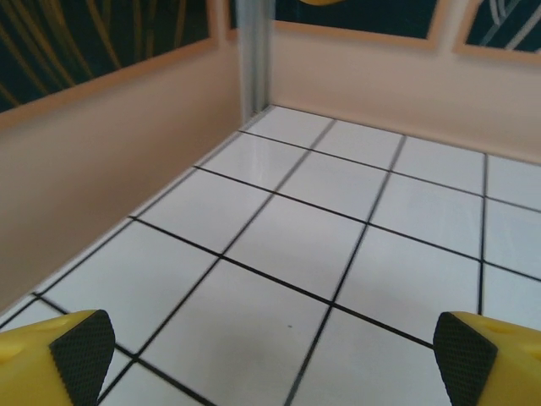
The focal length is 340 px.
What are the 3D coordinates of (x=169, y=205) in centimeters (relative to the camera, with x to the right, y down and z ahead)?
(-10.1, 0.0, 34.0)

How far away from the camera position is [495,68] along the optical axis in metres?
0.399

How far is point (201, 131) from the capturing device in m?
0.451

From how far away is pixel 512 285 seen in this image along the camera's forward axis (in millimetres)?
265

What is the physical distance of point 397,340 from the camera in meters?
0.229

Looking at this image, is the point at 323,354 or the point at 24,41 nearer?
the point at 323,354

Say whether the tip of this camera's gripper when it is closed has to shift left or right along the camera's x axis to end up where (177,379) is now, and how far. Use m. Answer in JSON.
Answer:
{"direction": "left", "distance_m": 0.059}

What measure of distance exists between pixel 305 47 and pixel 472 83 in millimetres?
230

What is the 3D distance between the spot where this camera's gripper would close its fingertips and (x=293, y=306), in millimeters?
162

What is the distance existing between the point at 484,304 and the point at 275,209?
19.3cm

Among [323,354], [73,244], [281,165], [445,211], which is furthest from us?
[281,165]

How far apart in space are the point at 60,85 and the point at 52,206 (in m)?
0.104

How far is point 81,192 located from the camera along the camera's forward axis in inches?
12.28

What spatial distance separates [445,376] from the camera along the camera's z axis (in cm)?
8.9

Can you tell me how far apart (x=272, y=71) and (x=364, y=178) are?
26.3 cm

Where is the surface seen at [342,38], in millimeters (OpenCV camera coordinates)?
(103, -231, 462)

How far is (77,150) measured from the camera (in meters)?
0.302

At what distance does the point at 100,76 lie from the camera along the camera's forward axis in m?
0.309

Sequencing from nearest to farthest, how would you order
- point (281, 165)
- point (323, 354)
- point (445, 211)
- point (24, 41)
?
point (323, 354), point (24, 41), point (445, 211), point (281, 165)

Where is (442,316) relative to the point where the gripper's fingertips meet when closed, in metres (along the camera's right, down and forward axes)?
(0.046, -0.004, -0.003)

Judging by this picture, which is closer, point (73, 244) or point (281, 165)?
point (73, 244)

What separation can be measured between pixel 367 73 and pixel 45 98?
39.2cm

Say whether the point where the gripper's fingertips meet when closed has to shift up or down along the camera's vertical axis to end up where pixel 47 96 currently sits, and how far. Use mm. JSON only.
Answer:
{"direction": "up", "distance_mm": 124}

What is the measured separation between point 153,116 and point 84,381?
332mm

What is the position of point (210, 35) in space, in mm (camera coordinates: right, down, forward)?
(-76, -219, 428)

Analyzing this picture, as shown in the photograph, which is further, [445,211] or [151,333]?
[445,211]

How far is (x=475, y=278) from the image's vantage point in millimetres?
270
